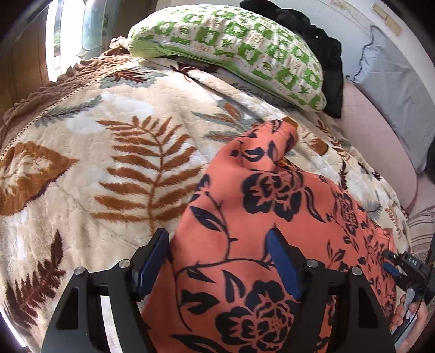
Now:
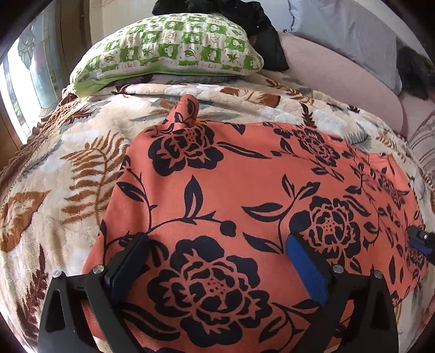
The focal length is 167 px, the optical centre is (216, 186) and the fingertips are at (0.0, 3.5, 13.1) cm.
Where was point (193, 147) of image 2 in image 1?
[285, 189]
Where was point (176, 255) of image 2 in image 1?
[251, 294]
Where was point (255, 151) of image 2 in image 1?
[318, 212]
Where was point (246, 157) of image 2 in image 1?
[312, 216]
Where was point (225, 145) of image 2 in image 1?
[308, 193]
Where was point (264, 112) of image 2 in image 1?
[315, 160]
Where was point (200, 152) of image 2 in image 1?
[287, 196]
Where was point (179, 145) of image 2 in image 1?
[273, 185]
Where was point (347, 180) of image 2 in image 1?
[360, 251]
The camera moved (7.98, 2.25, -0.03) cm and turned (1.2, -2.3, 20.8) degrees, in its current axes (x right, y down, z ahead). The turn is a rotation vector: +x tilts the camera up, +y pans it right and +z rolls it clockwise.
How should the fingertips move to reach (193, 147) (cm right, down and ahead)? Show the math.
Same point in image 1: (285, 189)
Lens distortion: small
Without the rotation = (285, 189) rotated by (-1.2, 2.3, -20.8) degrees = (290, 166)
Parallax in x = 290 − 193 = 97 px
Pixels from centre = 290 − 216 = 74 px
Depth = (focal length × move right − pixels from centre × move ahead) ÷ parallax = (167 × 7.98 − 74 × (-0.03)) ÷ 97 = (1332.66 − (-2.22)) ÷ 97 = 1334.88 ÷ 97 = 13.8 cm
Right of the camera ≈ -2.0 cm
Down from the camera ≈ -3.3 cm
Offset = (right, down, depth) − fingertips = (-2.0, -3.3, 13.8) − (0.0, 3.5, 13.1) = (-2.0, -6.8, 0.7) cm
Between the fingers? no
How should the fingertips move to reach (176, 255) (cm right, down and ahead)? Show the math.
Same point in image 1: (251, 294)
Lens distortion: too large to triangulate
Depth ≈ 9.6 cm
Right of the camera ≈ -2.6 cm
Down from the camera ≈ 4.3 cm
Offset = (right, down, depth) − fingertips = (-2.6, 4.3, 9.6) − (0.0, 3.5, 13.1) = (-2.6, 0.8, -3.5) cm
Between the fingers? maybe
